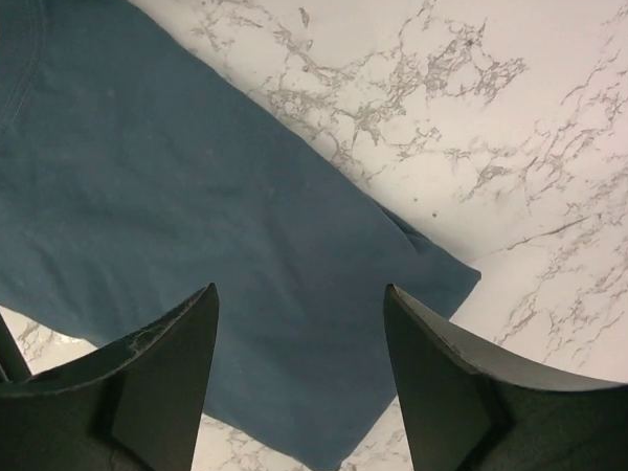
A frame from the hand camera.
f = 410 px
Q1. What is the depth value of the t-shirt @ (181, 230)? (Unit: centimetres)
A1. The z-distance from the camera to the t-shirt @ (181, 230) is 31.6 centimetres.

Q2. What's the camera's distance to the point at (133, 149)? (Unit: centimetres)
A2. Seen from the camera, the point at (133, 149) lies at a depth of 30.6 centimetres.

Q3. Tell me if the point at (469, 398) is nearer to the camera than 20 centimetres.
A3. Yes.

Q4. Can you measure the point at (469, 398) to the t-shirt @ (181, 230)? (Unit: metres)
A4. As the crow flies, the point at (469, 398) to the t-shirt @ (181, 230) is 0.277 metres.

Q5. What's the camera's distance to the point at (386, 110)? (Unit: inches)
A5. From where the picture was taken, the point at (386, 110) is about 13.5 inches away.

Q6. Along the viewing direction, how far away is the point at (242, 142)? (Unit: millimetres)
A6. The distance from the camera to the point at (242, 142) is 311 millimetres.

